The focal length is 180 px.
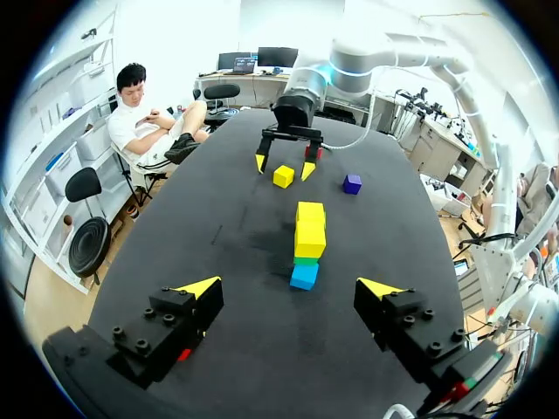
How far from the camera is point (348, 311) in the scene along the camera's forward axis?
0.736 ft

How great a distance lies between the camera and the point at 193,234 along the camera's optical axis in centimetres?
28.1

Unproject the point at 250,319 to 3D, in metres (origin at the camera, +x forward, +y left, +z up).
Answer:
(0.207, 0.049, -0.138)

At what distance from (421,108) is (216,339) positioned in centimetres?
255.5

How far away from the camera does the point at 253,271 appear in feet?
0.836

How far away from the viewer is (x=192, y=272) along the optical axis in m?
0.238

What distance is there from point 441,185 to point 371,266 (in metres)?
2.056

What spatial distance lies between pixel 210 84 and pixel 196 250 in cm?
290.6

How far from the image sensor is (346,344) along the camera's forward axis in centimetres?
19.1

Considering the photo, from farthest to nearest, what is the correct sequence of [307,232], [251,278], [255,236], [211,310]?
[255,236] → [251,278] → [307,232] → [211,310]

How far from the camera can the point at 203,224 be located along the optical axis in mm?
296

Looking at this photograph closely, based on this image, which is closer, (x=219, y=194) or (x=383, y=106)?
(x=219, y=194)

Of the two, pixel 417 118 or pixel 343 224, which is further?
pixel 417 118

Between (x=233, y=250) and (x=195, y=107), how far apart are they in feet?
3.772

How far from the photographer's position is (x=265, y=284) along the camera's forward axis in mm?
243

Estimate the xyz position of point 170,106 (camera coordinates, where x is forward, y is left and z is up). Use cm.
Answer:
(167.4, 147.7, 135.6)

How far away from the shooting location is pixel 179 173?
38.0cm

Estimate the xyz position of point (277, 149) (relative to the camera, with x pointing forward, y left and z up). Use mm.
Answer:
(477, 29, 173)

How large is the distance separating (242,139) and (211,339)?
50.3 centimetres

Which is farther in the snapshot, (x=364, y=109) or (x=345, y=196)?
(x=364, y=109)

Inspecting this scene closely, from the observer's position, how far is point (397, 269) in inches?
10.72

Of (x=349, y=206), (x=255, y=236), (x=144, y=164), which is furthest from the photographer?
(x=144, y=164)

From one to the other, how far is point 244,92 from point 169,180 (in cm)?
289.9
